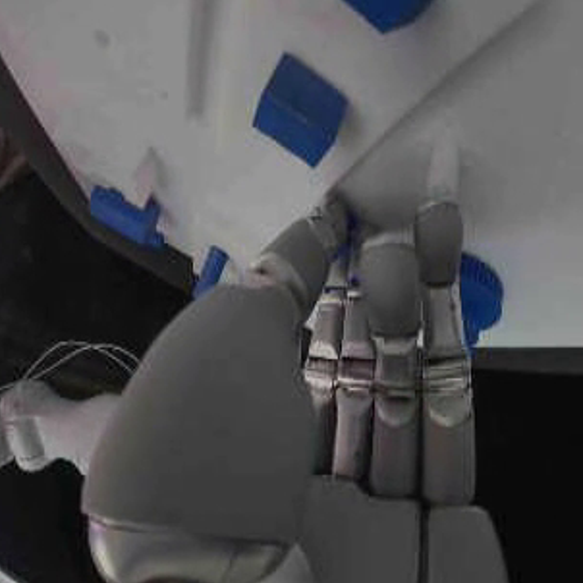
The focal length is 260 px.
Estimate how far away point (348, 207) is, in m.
0.11
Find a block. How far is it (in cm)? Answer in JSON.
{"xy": [300, 109], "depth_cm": 5.5}
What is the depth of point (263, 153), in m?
0.10
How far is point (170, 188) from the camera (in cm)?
16.3
